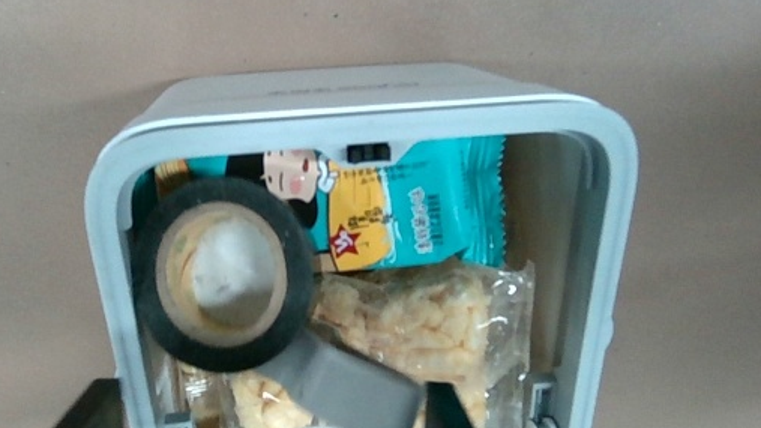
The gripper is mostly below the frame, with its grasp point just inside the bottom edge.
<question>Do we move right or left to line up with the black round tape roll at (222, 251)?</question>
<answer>left</answer>
